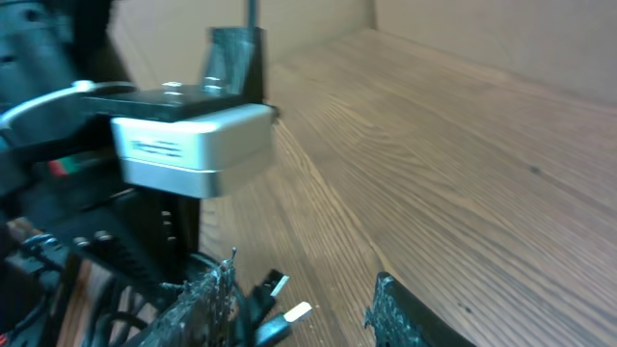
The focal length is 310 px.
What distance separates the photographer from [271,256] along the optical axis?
1.191ft

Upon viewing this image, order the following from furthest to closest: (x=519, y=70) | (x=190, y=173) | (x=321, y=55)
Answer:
1. (x=321, y=55)
2. (x=519, y=70)
3. (x=190, y=173)

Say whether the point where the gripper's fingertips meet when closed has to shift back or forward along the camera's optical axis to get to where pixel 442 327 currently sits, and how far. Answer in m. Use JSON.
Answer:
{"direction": "back", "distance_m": 0.033}

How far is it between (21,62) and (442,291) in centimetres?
32.2

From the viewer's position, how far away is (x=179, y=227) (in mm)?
156

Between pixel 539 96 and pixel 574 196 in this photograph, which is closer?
pixel 574 196

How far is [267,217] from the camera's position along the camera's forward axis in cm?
41.4

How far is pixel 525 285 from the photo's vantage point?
26.7 cm

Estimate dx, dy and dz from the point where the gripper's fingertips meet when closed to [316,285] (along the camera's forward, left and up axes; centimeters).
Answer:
(22.5, -1.1, -8.1)

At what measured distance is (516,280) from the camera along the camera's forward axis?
27.3 centimetres

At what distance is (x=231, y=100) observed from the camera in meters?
0.107

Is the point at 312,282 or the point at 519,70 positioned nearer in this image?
the point at 312,282

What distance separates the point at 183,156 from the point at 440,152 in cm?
39.4

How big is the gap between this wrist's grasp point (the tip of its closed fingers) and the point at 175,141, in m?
0.059

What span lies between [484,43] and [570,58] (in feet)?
0.500

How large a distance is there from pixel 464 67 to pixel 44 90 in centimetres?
63.2

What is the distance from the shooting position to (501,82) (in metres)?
0.514

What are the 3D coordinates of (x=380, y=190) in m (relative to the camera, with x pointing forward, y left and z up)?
(0.398, -0.094, -0.023)

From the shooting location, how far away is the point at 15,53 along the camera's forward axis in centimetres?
12.1

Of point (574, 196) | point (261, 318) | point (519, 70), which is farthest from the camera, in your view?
point (519, 70)

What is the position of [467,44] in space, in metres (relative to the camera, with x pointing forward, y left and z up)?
(0.601, -0.311, 0.246)

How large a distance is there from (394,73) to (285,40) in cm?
37.2

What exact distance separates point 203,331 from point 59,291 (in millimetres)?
423

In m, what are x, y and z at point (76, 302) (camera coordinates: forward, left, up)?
(0.385, 0.285, -0.162)

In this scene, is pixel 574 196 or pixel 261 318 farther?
pixel 574 196

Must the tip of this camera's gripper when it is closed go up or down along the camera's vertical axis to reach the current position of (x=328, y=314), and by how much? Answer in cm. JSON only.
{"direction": "down", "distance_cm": 9.9}

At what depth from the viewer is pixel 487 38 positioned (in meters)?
0.551
